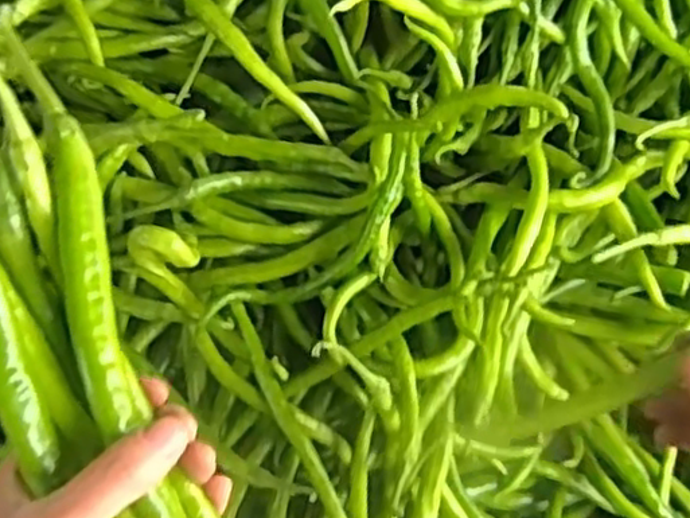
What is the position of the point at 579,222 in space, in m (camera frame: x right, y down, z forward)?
(0.184, -0.029, 0.695)

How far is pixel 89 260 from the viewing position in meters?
0.333

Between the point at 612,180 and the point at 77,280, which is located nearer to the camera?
the point at 77,280

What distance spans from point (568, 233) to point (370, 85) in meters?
0.192

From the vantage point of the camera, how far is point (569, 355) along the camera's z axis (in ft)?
2.539

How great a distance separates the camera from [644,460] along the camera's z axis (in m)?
0.706

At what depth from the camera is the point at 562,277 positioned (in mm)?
714

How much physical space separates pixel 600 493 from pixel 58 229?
514mm

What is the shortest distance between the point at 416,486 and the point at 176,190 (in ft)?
0.922

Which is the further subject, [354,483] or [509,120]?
[509,120]

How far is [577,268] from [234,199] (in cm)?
27.8

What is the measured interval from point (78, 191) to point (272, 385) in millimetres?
316

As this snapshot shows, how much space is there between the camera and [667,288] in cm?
67.9

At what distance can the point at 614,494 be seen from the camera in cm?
68.9

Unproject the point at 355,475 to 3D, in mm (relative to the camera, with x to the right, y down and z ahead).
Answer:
(8, 158, 647)

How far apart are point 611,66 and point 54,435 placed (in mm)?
559

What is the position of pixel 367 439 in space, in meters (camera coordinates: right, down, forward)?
(0.017, 0.130, 0.640)

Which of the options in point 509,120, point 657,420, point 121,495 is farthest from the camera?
point 509,120

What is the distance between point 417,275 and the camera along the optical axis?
722 millimetres

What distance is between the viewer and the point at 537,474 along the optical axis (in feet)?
2.304

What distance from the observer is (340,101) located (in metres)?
0.703

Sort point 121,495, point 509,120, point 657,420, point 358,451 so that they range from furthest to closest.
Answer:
point 509,120 > point 358,451 > point 657,420 > point 121,495

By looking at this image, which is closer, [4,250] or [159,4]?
[4,250]
